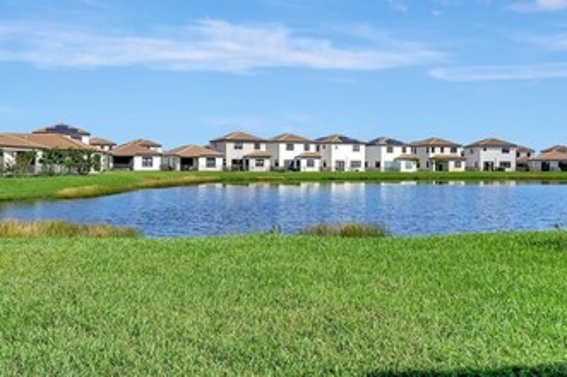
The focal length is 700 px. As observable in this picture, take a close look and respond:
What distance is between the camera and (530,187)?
52.4m

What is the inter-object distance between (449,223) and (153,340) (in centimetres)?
1854

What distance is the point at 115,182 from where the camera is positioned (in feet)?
149

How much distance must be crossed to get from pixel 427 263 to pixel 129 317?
4499 millimetres

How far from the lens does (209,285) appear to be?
749cm

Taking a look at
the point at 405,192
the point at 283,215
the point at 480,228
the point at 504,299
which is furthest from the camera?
the point at 405,192

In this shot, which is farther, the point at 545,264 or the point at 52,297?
the point at 545,264

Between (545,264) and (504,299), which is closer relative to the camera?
(504,299)

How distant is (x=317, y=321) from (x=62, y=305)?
94.1 inches

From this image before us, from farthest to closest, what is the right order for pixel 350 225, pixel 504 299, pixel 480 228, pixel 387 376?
1. pixel 480 228
2. pixel 350 225
3. pixel 504 299
4. pixel 387 376

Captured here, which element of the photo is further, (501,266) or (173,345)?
(501,266)

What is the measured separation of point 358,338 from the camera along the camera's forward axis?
508cm

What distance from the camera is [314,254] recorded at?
10056 mm

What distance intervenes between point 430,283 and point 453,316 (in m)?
1.64

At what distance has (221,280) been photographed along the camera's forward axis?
25.6ft

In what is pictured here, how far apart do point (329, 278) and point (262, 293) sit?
119cm

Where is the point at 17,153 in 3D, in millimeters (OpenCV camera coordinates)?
(-18290, -2422, 48958)

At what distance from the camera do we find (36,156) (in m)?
53.9

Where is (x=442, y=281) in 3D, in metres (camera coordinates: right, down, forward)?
(1.73, 1.01, 7.58)

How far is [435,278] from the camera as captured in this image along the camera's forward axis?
308 inches

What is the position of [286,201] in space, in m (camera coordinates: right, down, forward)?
(0.19, 0.64, 35.09)

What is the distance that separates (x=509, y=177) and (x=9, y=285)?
73.6 m

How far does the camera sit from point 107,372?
14.3 feet
